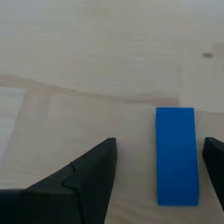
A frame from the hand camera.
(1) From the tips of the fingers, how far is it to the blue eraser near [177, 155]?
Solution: 1.1 centimetres
